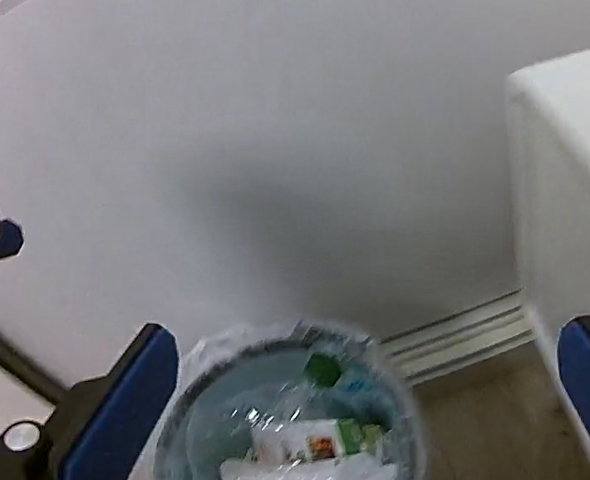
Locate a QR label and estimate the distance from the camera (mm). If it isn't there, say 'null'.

null

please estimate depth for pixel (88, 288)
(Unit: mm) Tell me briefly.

Close to 507 millimeters.

